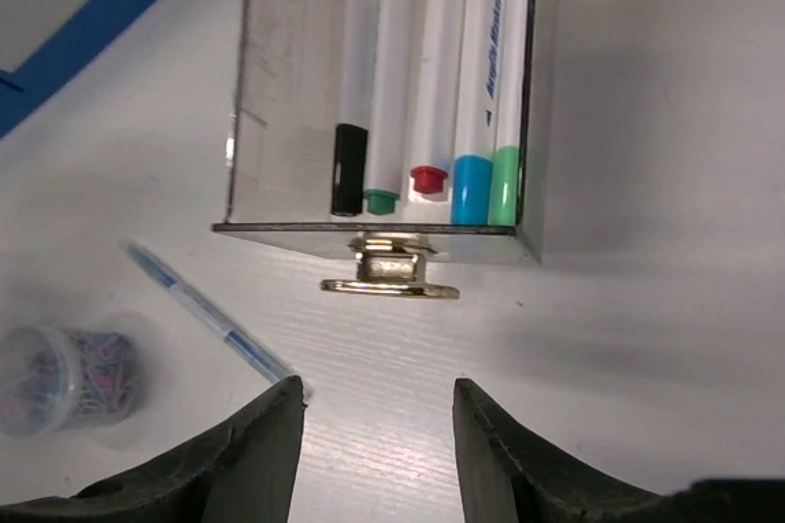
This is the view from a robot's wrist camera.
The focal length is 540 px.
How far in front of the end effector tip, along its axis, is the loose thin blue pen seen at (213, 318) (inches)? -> 4.5 inches ahead.
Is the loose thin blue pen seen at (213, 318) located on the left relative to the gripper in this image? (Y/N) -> Y
